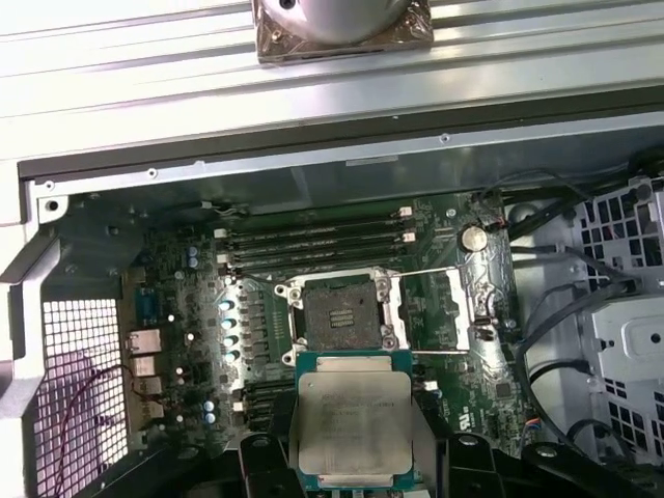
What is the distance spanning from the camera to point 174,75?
0.38 m

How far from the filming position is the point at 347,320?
32.9 cm

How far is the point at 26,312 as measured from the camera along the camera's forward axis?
206 millimetres

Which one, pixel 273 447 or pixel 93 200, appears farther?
pixel 93 200

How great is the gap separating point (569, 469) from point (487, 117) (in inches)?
5.84

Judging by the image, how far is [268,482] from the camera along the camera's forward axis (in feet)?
0.31

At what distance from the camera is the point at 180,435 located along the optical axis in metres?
0.33

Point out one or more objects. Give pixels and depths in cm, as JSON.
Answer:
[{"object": "green motherboard", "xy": [177, 281], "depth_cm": 33.8}, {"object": "cpu cover", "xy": [463, 326], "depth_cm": 33.0}]

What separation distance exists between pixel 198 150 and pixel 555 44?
350mm

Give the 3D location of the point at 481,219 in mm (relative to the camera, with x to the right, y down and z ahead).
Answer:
(125, -28, 336)

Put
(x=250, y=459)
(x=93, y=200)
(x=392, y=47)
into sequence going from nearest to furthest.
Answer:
(x=250, y=459) → (x=93, y=200) → (x=392, y=47)

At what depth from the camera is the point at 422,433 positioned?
13.5 centimetres

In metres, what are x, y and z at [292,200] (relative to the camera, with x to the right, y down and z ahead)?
(-0.029, -0.041, 0.323)

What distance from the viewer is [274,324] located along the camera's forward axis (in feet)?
1.09

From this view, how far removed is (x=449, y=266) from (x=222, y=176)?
20.8cm

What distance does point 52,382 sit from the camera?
22.6 centimetres

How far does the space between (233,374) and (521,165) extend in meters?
0.27

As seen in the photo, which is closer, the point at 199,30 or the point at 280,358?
the point at 280,358
